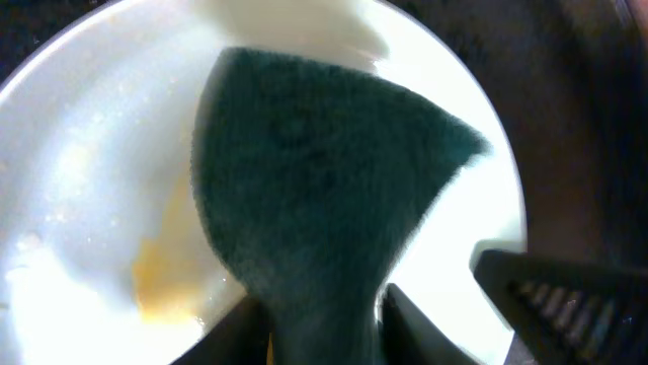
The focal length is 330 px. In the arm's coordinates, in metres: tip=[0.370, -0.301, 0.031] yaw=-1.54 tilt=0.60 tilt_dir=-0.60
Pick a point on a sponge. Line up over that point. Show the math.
Sponge: pixel (327, 227)
Where the gripper would land: (323, 299)
Gap right in the picture: about -0.001 m
Gap up in the picture: about 0.022 m
Picture right, in the arm's axes = (cos(yaw), sin(yaw)) = (cos(-1.54), sin(-1.54)) = (0.031, -1.000)
Picture up, in the arm's axes = (-sin(yaw), cos(yaw)) = (1.000, 0.031)
Move = gap right * picture right + gap up * picture up = -0.001 * (0.031, -1.000) + 0.022 * (1.000, 0.031) = (0.022, 0.002) m
Target = tip + move = (0.370, -0.301) + (0.022, 0.002) = (0.392, -0.299) m
Distance to move = sqrt(0.022^2 + 0.002^2) = 0.022 m
Lined up before moving (within 0.02 m)? 0.022 >= 0.02, so no
